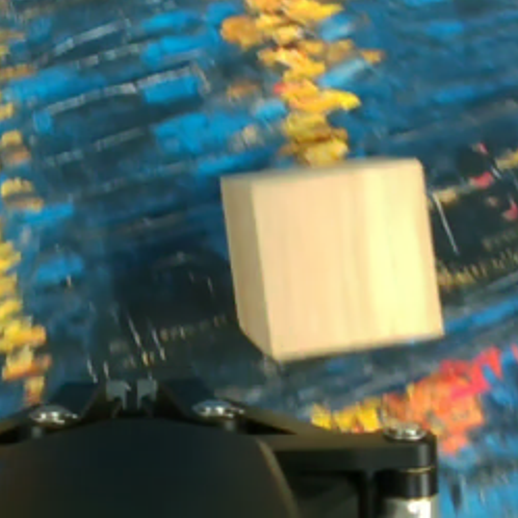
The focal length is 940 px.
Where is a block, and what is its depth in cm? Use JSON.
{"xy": [331, 254], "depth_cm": 31.6}
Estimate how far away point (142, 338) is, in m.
0.370
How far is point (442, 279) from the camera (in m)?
0.379
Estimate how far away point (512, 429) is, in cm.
38.4
